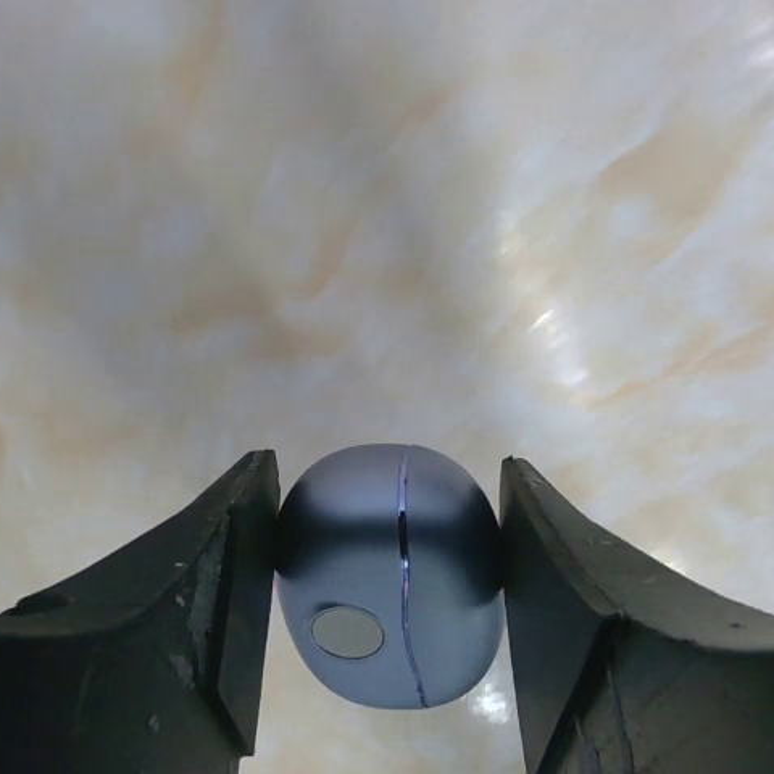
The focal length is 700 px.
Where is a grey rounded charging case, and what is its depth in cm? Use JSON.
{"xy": [387, 528], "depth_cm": 12.5}
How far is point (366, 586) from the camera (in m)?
0.128
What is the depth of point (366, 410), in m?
0.203
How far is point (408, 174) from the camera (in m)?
0.178
